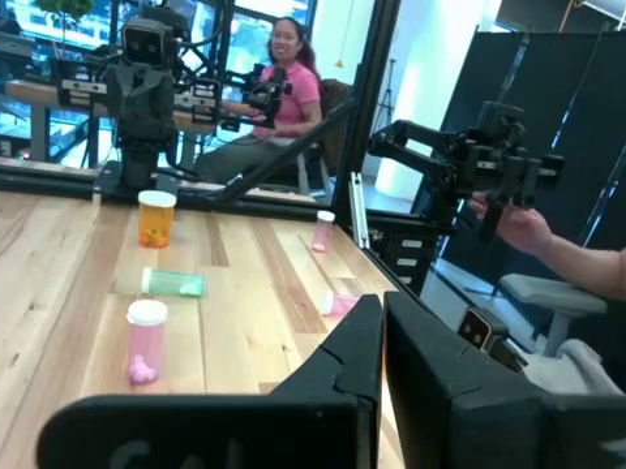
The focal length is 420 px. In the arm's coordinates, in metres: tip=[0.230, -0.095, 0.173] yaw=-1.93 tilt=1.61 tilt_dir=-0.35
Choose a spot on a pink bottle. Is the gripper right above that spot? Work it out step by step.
Pink bottle: pixel (146, 310)
Going straight down, the gripper lands: below the picture
Gap right in the picture ≈ -0.130 m
Gap up in the picture ≈ 0.186 m
Picture right, in the arm's axes = (cos(yaw), sin(yaw)) = (cos(-1.93), sin(-1.93)) = (-0.352, -0.936)
Picture up, in the arm's axes = (-sin(yaw), cos(yaw)) = (0.936, -0.352)
Move = gap right × picture right + gap up × picture up = -0.130 × (-0.352, -0.936) + 0.186 × (0.936, -0.352) = (0.220, 0.056) m
New position = tip + move = (0.230, -0.095) + (0.220, 0.056) = (0.450, -0.039) m
Distance to move = √(0.220² + 0.056²) = 0.227 m
Lined up (within 0.02 m)? 0.227 ≥ 0.02, so no
